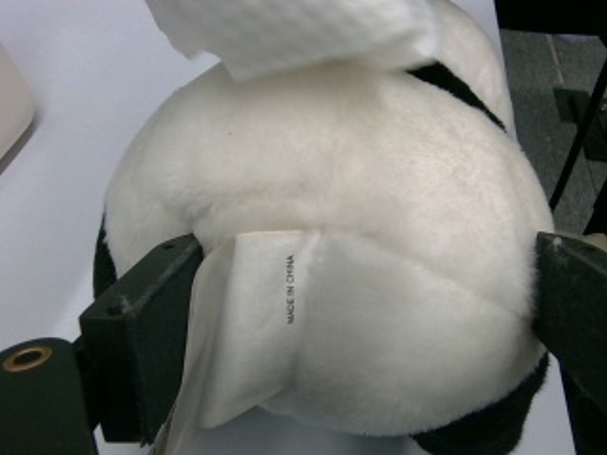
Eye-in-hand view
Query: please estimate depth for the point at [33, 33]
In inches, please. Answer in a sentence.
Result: From the lens, the point at [33, 33] is about 13.7 in away.
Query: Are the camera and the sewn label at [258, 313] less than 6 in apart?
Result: yes
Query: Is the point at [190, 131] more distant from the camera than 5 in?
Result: no
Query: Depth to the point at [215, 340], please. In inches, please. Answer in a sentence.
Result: The image puts the point at [215, 340] at a depth of 3.3 in.
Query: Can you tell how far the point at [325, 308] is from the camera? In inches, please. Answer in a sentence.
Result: Along the camera's viewing axis, the point at [325, 308] is 3.3 in out.
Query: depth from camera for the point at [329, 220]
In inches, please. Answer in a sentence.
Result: Relative to the camera, the point at [329, 220] sits at a depth of 3.3 in.
